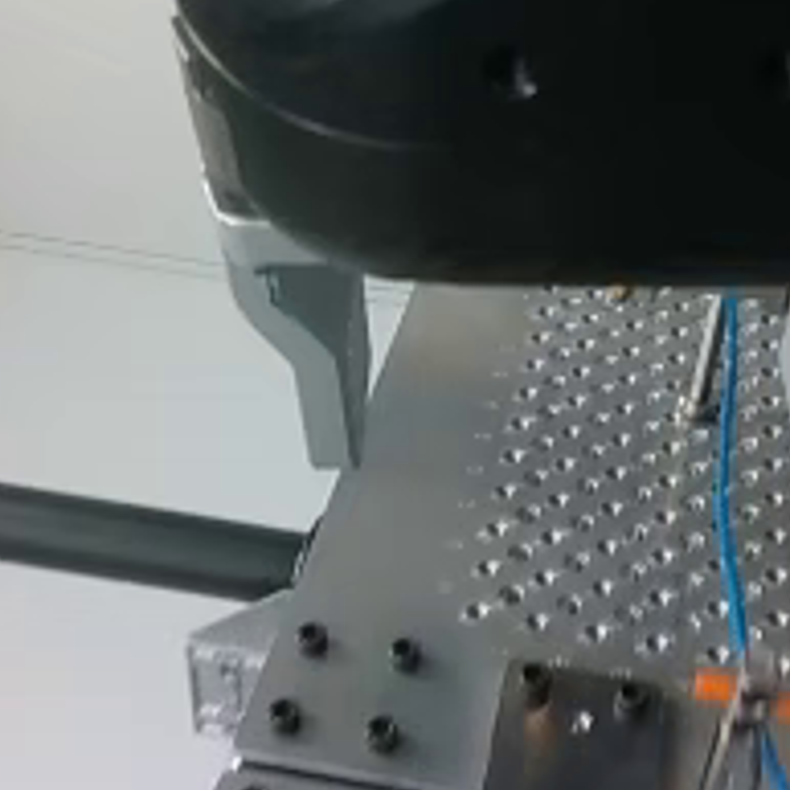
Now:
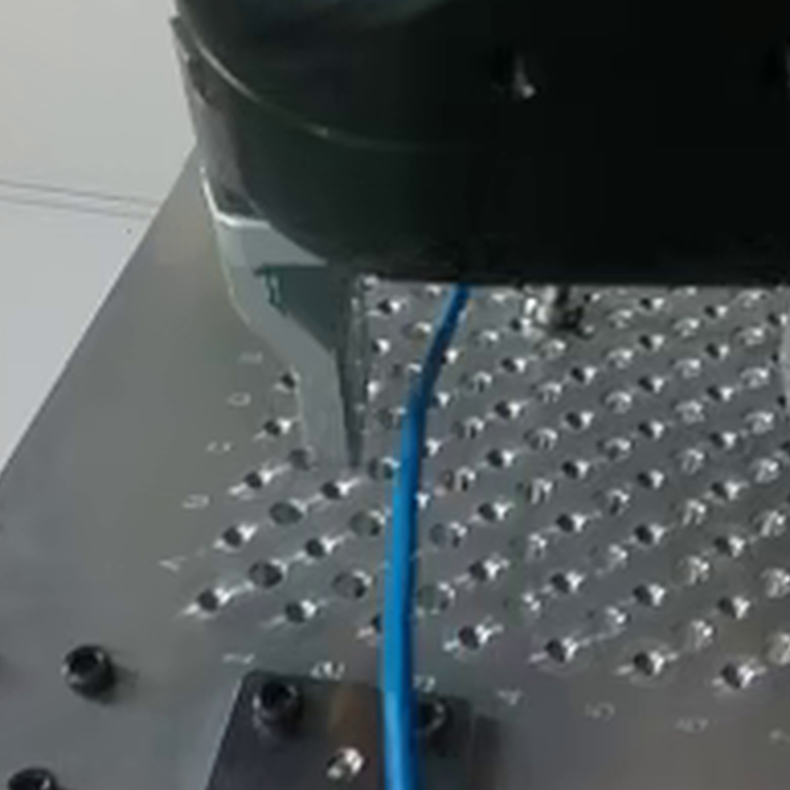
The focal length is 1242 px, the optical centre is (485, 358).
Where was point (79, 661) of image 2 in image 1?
[399, 648]
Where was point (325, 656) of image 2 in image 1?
[556, 653]
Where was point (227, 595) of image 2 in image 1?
[485, 609]
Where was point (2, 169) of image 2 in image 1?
[145, 239]
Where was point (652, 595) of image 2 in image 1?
[780, 619]
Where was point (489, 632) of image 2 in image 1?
[666, 641]
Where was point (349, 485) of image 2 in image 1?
[560, 534]
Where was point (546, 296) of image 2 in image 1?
[692, 393]
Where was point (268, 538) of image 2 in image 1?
[508, 571]
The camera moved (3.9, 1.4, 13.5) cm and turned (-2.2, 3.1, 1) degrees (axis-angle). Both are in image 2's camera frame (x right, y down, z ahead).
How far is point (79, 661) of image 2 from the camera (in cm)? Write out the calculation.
Same point in image 1: (399, 648)
Lens distortion: small
Corrected for the turn = (399, 648) rotated by (2.2, -3.1, -1) degrees = (337, 601)
Shift in x = 337 − 79 = 258 px
Pixels from centre = 337 − 485 = -148 px
Depth = (focal length × move right − pixels from centre × move ahead) / shift = (1242 × 3.9 − (-148) × 13.5) / 258 = (4843.8 − (-1998)) / 258 = 6841.8 / 258 = 26.5 cm
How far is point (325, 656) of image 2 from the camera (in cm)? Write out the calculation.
Same point in image 1: (556, 653)
Lens distortion: small
Corrected for the turn = (556, 653) rotated by (2.2, -3.1, -1) degrees = (493, 602)
Shift in x = 493 − 325 = 168 px
Pixels from centre = 493 − 485 = 8 px
Depth = (focal length × move right − pixels from centre × move ahead) / shift = (1242 × 3.9 − 8 × 13.5) / 168 = (4843.8 − 108) / 168 = 4735.8 / 168 = 28.2 cm
